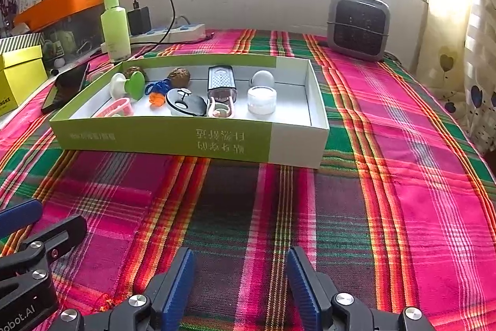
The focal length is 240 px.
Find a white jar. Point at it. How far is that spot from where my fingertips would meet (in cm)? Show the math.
Where the fingertips would meet: pixel (239, 259), depth ≈ 12.9 cm
White jar: pixel (260, 99), depth ≈ 20.4 cm
Ahead = object depth - fingertip depth = 20.4 - 12.9 = 7.5 cm
Right of the fingertips ≈ 1.9 cm
Down from the fingertips ≈ -12.0 cm
Distance = sqrt(ahead^2 + right^2 + down^2) = sqrt(7.5^2 + 1.9^2 + (-12.0)^2) = 14.3 cm
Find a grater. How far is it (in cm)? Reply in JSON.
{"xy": [222, 82], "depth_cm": 21.1}
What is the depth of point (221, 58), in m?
0.246
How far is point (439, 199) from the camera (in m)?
0.147
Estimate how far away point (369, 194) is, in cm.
15.2
